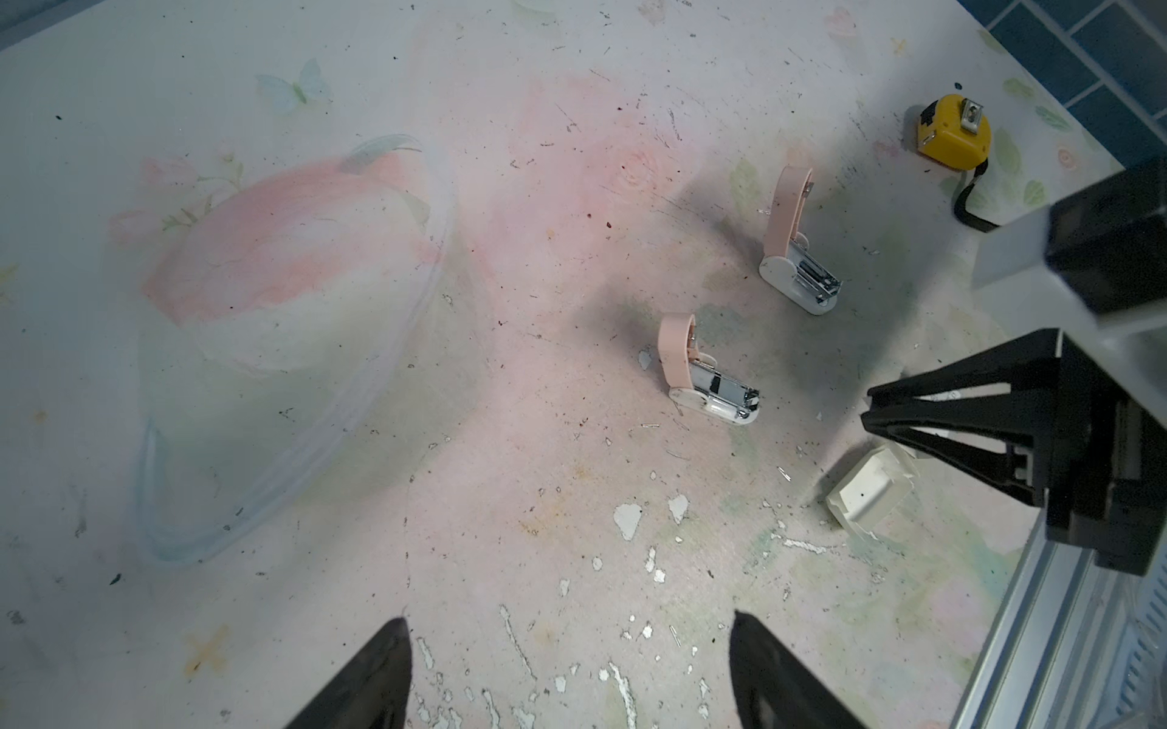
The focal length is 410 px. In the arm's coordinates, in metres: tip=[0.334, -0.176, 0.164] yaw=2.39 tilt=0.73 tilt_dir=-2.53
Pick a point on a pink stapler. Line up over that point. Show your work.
Pink stapler: pixel (707, 372)
Spot straight below the gripper: (517, 555)
Gap right in the picture ~ 0.118 m
Gap up in the picture ~ 0.104 m
Picture right, in the arm's axes = (cos(yaw), sin(yaw)) = (cos(2.39), sin(2.39)) = (-0.731, 0.683)
Picture up, in the arm's axes = (-sin(yaw), cos(yaw)) = (-0.683, -0.731)
Move = gap right * picture right + gap up * picture up = 0.118 * (-0.731, 0.683) + 0.104 * (-0.683, -0.731) = (-0.157, 0.005) m
Target = tip + move = (0.334, -0.176) + (-0.157, 0.005) = (0.177, -0.171) m
Length of the move = sqrt((-0.157)**2 + 0.005**2) = 0.157 m
Lined up already (within 0.02 m)? 0.157 >= 0.02, so no
